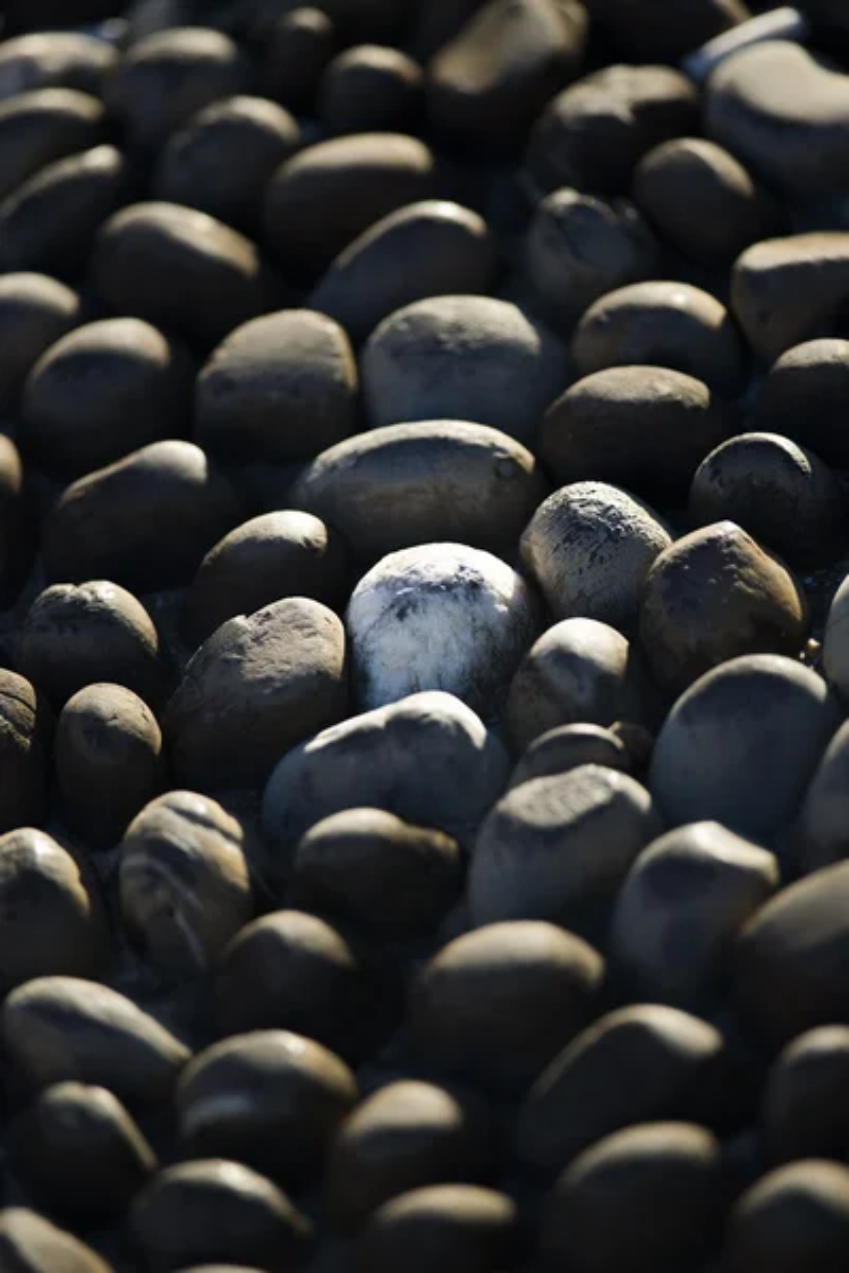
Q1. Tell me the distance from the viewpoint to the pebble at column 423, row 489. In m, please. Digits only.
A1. 1.012

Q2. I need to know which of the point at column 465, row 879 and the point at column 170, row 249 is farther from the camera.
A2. point at column 170, row 249

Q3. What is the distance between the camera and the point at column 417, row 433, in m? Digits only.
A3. 1.018

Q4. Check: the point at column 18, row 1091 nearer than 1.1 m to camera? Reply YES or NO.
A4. YES

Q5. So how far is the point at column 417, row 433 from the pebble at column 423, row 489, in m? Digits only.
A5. 0.021

